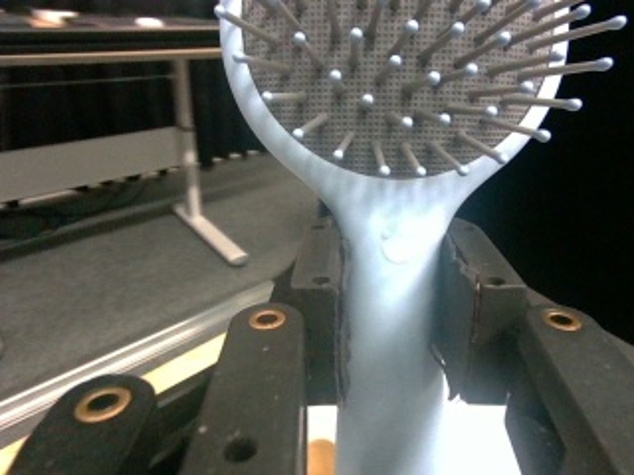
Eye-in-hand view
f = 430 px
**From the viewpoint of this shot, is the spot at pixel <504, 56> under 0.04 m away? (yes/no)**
no

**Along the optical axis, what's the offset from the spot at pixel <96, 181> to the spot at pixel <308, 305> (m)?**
approx. -1.447 m

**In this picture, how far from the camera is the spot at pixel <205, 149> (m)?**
approx. 2.114 m

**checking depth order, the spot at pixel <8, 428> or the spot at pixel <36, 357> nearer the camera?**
the spot at pixel <8, 428>

